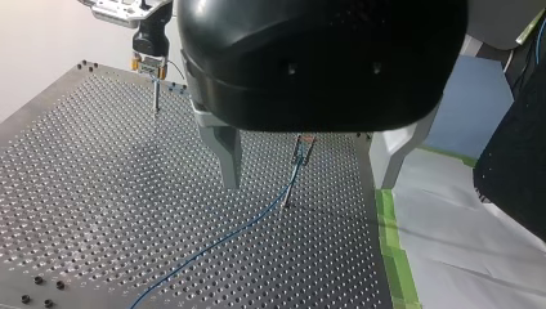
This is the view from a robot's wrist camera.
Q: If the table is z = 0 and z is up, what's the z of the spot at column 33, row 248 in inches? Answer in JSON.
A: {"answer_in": 0.0}
